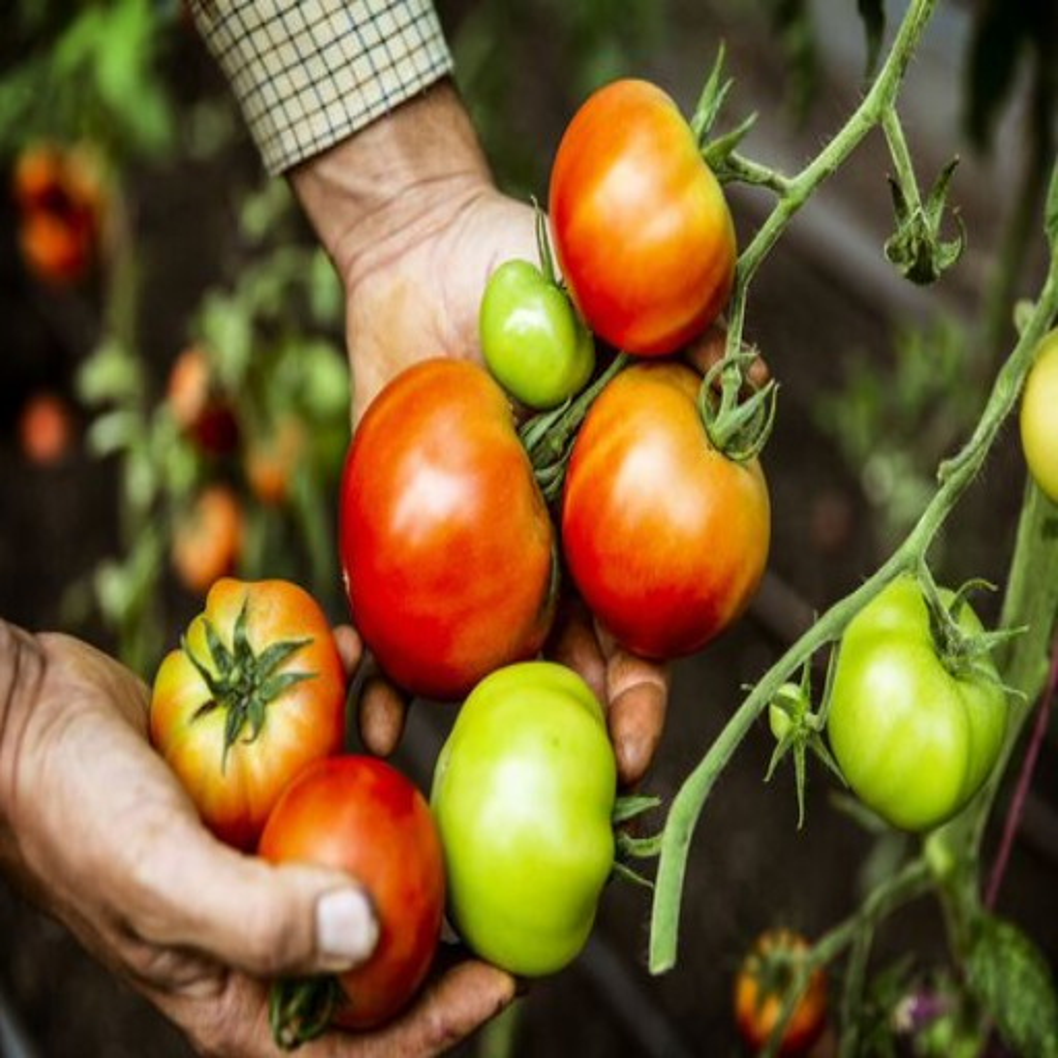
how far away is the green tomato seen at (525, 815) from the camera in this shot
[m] 0.58 meters
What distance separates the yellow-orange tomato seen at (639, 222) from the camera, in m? 0.61 meters
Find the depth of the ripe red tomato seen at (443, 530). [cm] 62 centimeters
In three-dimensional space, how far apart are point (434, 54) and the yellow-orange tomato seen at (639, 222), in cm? 20 centimeters
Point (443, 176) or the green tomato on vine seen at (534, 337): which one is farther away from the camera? Point (443, 176)
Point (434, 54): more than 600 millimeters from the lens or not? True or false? True
